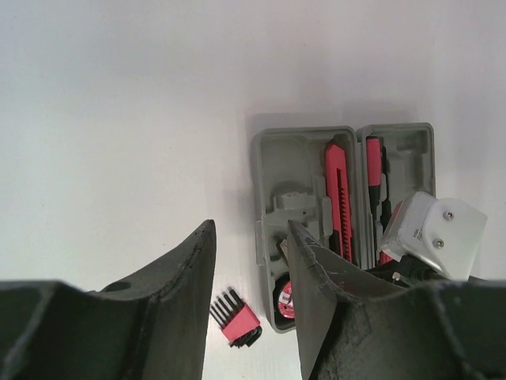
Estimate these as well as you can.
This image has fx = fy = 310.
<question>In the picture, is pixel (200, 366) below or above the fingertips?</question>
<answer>below</answer>
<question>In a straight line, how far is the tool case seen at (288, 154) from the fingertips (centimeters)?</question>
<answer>about 18.0 cm</answer>
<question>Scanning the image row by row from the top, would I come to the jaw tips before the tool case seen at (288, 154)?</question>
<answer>no</answer>
